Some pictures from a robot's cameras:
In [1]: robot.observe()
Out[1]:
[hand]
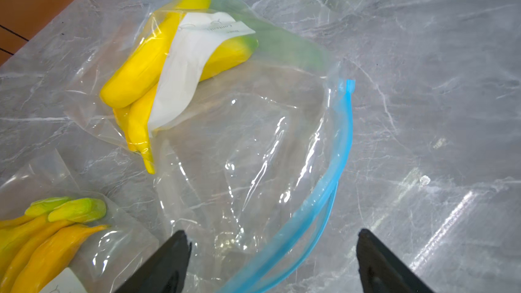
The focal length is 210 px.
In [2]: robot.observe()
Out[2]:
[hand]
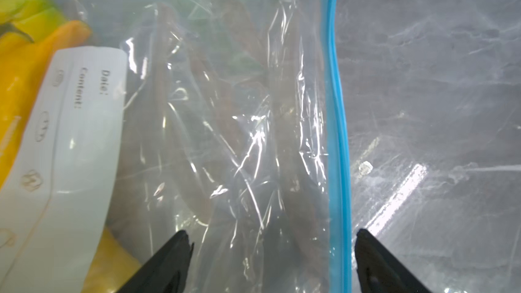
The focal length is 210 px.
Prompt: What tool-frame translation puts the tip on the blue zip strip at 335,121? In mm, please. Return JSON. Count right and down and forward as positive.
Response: {"right_mm": 42, "down_mm": -25, "forward_mm": 65}

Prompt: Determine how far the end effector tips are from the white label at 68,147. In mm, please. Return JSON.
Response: {"result_mm": 113}

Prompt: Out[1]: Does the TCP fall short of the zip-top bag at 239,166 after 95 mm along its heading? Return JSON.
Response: {"result": true}

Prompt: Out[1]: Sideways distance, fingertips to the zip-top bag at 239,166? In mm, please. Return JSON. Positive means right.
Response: {"right_mm": -38}

